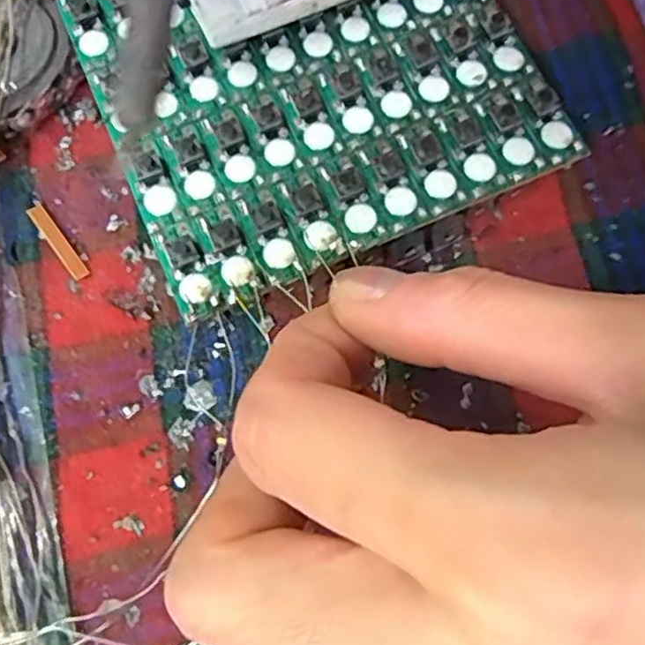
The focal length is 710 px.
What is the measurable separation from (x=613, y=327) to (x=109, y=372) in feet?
0.353

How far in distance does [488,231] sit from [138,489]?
97 millimetres

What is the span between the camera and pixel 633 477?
0.252 feet

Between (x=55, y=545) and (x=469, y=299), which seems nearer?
(x=469, y=299)

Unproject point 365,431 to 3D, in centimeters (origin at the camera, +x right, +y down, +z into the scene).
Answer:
(0.6, 1.4, 9.2)

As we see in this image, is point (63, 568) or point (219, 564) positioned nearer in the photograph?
point (219, 564)

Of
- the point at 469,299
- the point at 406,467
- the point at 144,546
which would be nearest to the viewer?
the point at 406,467

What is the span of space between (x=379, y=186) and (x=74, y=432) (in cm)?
8.6

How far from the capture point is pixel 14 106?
0.541 ft

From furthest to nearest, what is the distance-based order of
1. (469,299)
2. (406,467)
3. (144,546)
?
(144,546) → (469,299) → (406,467)

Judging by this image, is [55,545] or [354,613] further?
[55,545]

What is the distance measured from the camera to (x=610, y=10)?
178mm

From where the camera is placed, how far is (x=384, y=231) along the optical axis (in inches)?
5.92

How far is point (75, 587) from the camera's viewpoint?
0.148 meters

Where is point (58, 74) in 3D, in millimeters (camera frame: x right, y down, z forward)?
(-63, -60, 168)

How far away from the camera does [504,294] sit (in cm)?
10.9

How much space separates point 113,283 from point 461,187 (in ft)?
0.269

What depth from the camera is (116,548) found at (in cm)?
14.9

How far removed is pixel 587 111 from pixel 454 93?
0.037 metres

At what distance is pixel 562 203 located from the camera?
166 mm

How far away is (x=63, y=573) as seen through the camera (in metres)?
0.148

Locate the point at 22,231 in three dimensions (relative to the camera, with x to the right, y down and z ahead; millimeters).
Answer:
(-71, -22, 167)

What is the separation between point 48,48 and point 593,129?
13.3 cm
